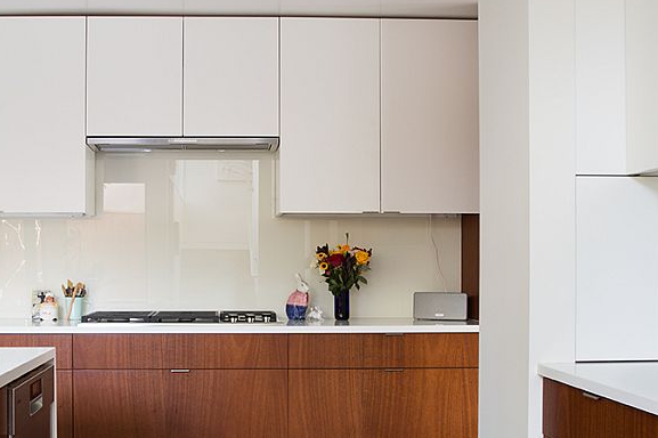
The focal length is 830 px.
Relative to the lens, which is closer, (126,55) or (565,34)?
(565,34)

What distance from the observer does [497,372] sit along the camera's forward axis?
105 inches

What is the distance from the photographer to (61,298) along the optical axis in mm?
4290

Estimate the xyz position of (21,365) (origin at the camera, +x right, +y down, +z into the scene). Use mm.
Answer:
(-860, 408, 2240)

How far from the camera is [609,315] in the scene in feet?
8.02

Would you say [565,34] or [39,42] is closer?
[565,34]

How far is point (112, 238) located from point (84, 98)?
786mm

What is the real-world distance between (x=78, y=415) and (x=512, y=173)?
2.25 metres

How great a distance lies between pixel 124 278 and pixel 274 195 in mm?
913

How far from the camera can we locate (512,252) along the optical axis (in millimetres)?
2539

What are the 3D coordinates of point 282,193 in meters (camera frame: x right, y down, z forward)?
(-0.23, -0.12, 4.05)

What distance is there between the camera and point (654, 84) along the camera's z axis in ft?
7.71

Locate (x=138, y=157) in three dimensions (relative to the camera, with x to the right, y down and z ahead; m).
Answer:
(-1.02, -0.32, 4.40)

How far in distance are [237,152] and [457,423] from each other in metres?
1.80

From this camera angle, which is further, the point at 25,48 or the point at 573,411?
the point at 25,48

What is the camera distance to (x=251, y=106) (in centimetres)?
405

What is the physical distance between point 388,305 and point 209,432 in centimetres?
127

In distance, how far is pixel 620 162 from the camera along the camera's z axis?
8.14 feet

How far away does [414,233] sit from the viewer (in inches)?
179

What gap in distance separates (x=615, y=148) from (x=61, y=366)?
2.49m

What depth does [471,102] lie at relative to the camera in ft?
13.8
